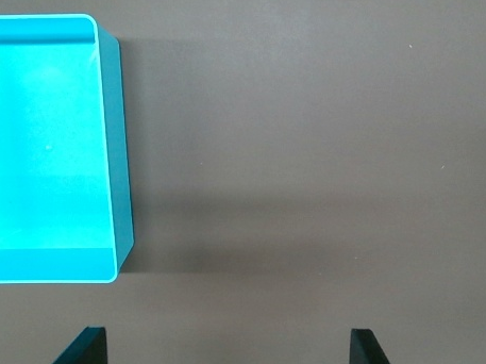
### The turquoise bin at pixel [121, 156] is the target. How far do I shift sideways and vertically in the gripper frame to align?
173 mm to the left, 62 mm up.

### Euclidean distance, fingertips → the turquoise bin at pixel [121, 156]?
About 442 mm.

